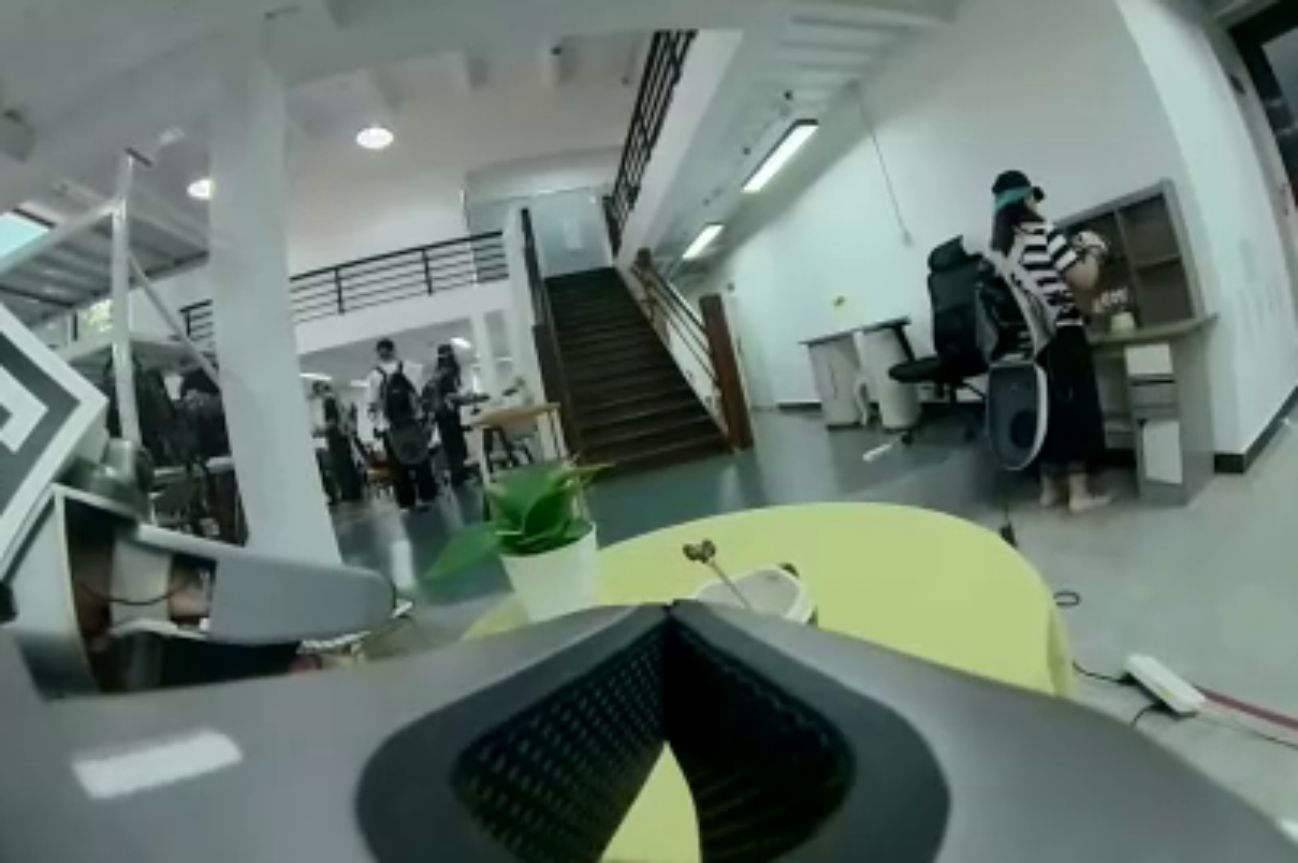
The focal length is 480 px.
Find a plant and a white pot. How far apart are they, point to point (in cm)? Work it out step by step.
Plant: at (529, 507), depth ≈ 48.7 cm
White pot: at (558, 581), depth ≈ 49.2 cm
Offset in the image plane ≈ 8.9 cm
Depth offset = 49.2 − 48.7 = 0.5 cm
Straight-line distance = √(offset in the image plane² + depth offset²) = √(8.9² + 0.5²) = 8.9 cm
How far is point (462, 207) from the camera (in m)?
6.795
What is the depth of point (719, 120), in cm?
330.7
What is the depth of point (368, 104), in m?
5.975
